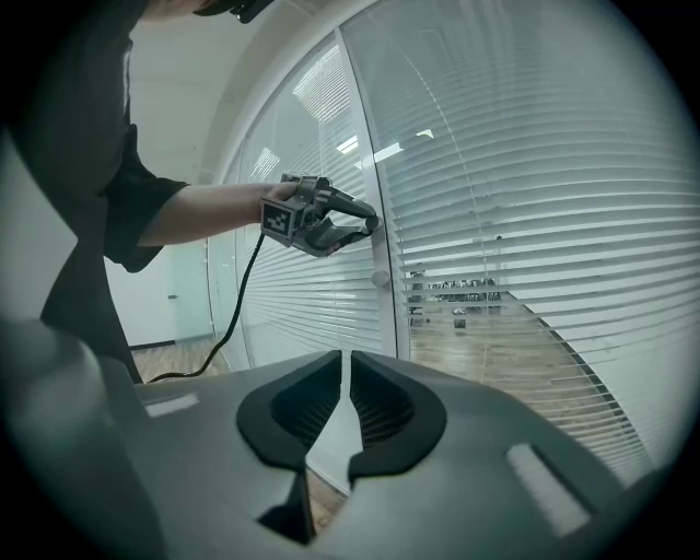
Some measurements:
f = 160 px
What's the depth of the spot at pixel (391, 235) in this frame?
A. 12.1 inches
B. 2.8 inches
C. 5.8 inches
A.
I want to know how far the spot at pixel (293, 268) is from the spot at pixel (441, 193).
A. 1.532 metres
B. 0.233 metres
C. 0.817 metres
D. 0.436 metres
D.
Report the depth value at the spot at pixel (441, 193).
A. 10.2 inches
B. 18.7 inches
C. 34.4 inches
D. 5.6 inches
A.
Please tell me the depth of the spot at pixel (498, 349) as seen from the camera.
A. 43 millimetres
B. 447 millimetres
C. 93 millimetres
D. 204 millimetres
D.
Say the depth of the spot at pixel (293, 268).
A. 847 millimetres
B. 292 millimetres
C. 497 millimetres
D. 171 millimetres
C.
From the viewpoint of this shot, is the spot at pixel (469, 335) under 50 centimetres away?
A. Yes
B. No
A.
